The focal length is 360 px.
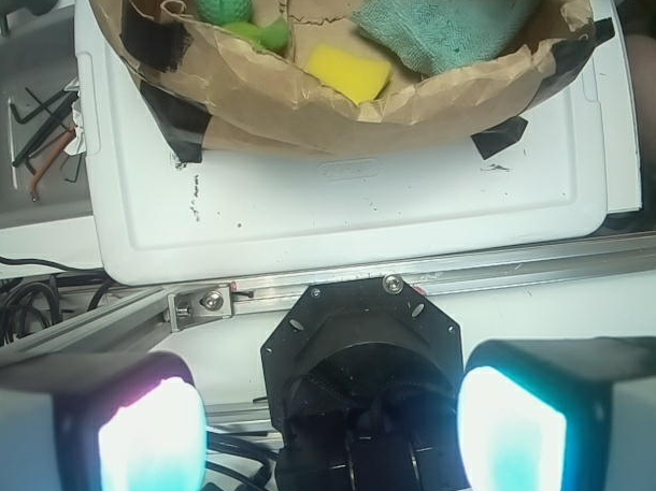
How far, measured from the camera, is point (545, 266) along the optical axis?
10.51 inches

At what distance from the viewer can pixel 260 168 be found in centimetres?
26.4

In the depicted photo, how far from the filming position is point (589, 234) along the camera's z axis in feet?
0.869

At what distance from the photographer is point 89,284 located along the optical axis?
286 mm

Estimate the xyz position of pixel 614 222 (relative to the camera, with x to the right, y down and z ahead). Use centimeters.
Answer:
(22.3, -1.8, 26.5)

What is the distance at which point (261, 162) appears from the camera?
26.4 centimetres

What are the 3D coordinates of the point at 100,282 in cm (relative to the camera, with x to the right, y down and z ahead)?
(-19.1, 3.1, 28.6)

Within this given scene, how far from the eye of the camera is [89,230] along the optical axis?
28.6 centimetres

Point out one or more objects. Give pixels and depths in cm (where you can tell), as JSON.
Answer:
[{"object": "white tray", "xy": [346, 213]}, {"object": "aluminium rail", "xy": [442, 272], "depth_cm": 26.5}]

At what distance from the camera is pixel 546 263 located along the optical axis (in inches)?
10.51

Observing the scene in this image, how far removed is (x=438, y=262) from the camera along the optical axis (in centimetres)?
26.5

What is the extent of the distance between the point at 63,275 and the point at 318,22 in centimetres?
28.9
